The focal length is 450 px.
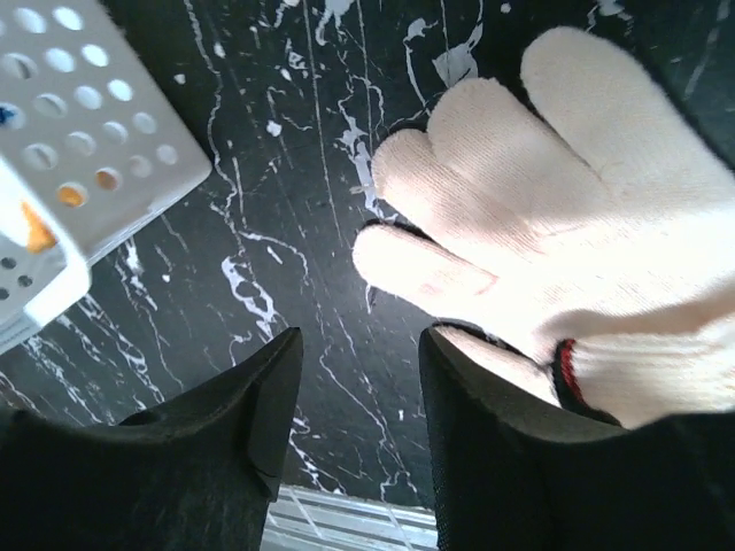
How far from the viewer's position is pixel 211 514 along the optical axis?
63mm

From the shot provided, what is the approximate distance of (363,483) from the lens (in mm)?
313

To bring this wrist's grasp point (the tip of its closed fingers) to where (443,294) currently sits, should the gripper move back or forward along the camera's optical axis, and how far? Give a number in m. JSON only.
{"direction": "forward", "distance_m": 0.042}

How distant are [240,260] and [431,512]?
0.208m

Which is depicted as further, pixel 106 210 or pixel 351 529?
pixel 351 529

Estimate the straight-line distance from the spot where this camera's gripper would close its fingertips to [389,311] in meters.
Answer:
0.070

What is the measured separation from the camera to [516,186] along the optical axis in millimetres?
157

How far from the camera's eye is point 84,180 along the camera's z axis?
15.7 centimetres

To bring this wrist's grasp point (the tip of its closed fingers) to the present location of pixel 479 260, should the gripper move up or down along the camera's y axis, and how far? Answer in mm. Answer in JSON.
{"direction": "up", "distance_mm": 28}

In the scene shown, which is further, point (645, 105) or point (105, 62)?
point (105, 62)

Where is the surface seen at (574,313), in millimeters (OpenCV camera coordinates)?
(81, 13, 175)

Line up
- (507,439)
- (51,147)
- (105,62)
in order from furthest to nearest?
(105,62), (51,147), (507,439)

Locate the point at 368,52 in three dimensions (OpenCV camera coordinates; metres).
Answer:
(0.000, -0.080, 0.157)

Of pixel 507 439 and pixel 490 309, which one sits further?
pixel 490 309

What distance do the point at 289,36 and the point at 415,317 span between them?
128mm

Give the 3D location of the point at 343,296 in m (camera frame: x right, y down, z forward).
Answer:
(-0.012, 0.008, 0.225)

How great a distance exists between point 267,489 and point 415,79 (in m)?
0.135

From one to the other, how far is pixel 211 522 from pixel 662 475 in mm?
59

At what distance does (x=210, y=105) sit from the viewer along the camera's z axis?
19.5cm

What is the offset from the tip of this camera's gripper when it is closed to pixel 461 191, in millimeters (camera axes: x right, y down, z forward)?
(37, -52, 17)

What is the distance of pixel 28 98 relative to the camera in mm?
150

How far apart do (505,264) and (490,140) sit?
4.9 cm

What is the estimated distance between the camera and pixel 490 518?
0.064 m

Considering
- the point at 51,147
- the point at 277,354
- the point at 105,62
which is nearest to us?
the point at 277,354

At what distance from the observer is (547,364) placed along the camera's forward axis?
0.633 feet

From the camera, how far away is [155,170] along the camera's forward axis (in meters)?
0.182

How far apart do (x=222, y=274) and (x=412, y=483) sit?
178 mm
